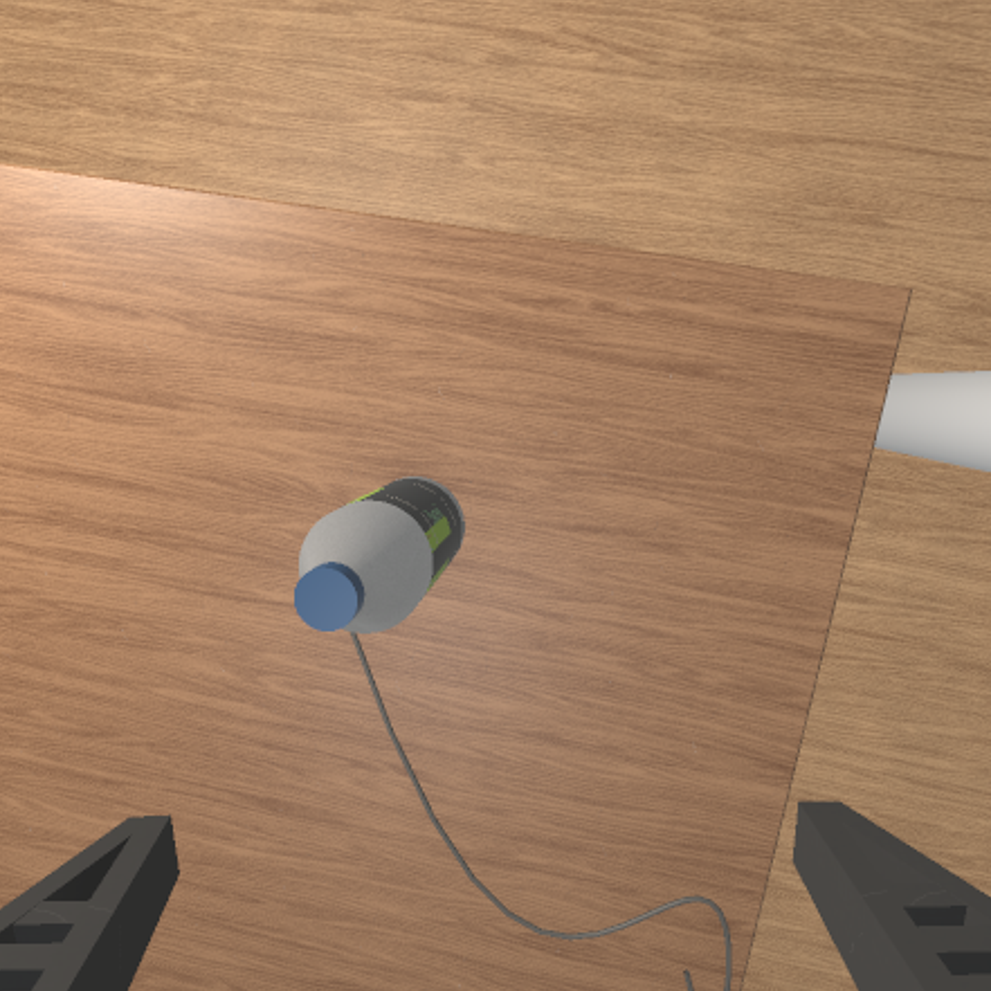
Operator check: the bottle seen at 378,556 left or right of TCP? Reply in plain English.
For the bottle seen at 378,556, it's left.
Work out how far the gripper fingertips are from point 362,529. Use centimetres. Reply in plain English.
I'd put it at 33.6 cm.
find the forward offset of the bottle seen at 378,556 from the fingertips along the gripper's pointing direction
Use centimetres. Reply in plain English.
The bottle seen at 378,556: 31.4 cm.
